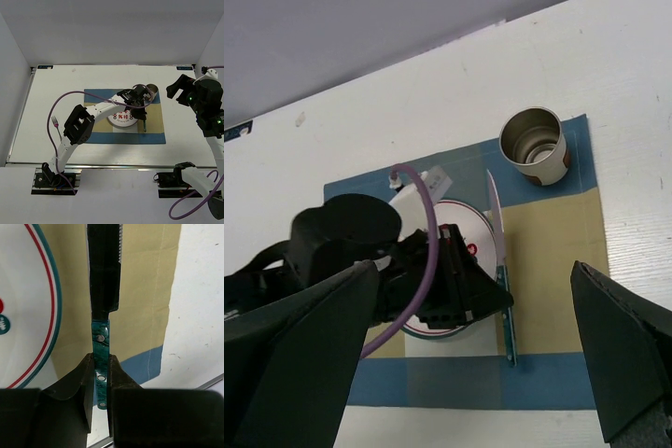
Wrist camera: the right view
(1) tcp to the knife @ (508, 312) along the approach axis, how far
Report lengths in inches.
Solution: The knife @ (508, 312) is 4.6 in ahead.
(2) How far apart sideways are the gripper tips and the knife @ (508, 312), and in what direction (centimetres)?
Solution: 2.9 cm to the right or so.
